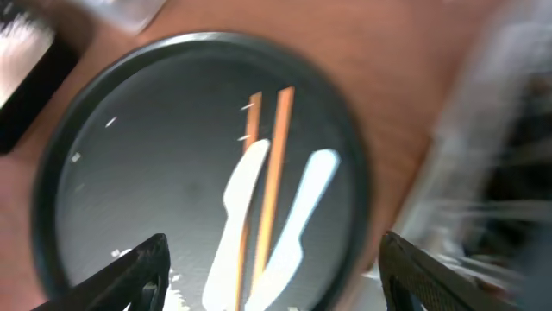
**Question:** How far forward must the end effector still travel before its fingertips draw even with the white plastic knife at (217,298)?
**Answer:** 11.8 cm.

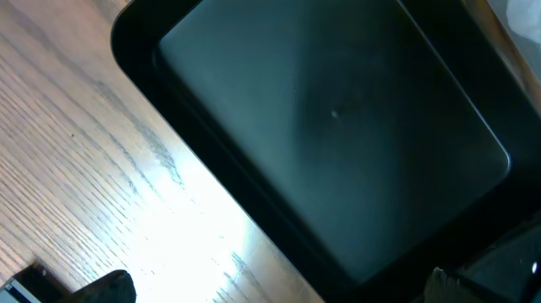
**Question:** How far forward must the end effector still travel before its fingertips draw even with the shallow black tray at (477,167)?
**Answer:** 15.5 cm.

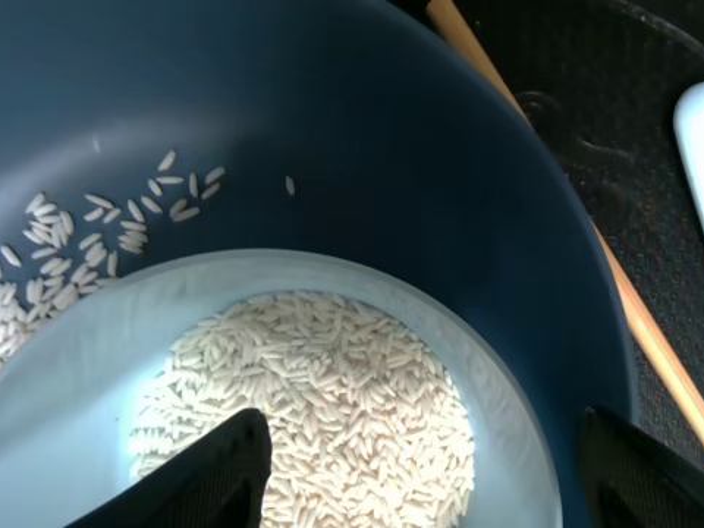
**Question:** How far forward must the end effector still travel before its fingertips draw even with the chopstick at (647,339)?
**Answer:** 5.2 cm.

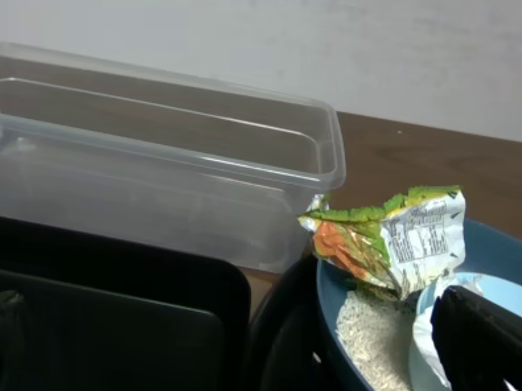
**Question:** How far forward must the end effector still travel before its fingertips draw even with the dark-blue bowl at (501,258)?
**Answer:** 19.3 cm.

